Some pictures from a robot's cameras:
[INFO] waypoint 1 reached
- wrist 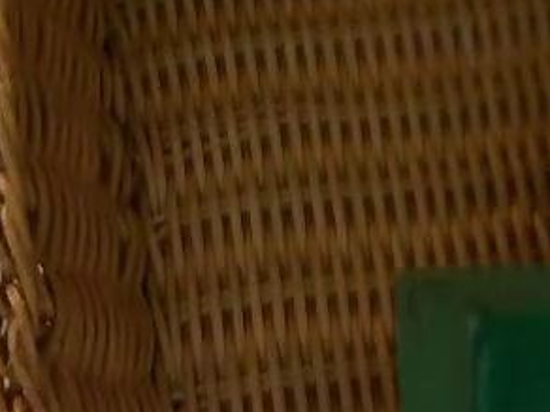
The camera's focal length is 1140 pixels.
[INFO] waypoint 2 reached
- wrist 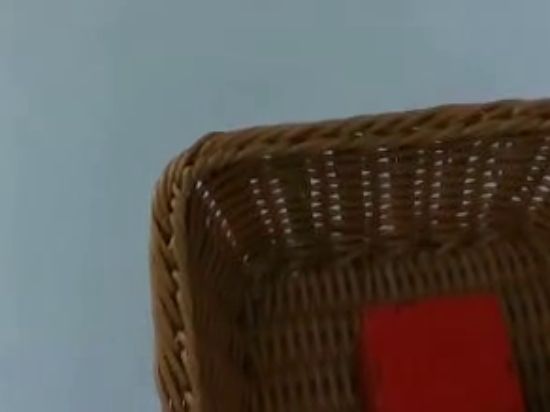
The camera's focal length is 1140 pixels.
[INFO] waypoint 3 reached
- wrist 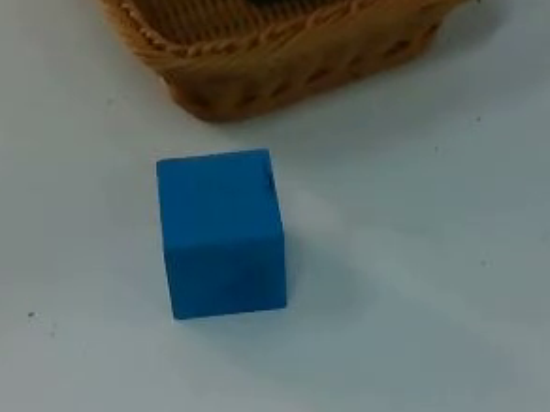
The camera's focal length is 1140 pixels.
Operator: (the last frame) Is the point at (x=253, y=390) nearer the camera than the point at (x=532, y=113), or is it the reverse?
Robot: The point at (x=253, y=390).
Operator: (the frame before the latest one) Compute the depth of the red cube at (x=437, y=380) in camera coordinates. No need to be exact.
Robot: About 40 centimetres.
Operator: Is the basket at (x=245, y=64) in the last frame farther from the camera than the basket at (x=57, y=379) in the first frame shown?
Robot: Yes.
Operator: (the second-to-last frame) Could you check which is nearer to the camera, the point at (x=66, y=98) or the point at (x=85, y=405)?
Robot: The point at (x=85, y=405).
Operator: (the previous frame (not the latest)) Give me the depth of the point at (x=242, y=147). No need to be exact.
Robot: About 45 centimetres.
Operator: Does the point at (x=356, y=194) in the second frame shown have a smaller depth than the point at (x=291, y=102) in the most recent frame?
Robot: Yes.
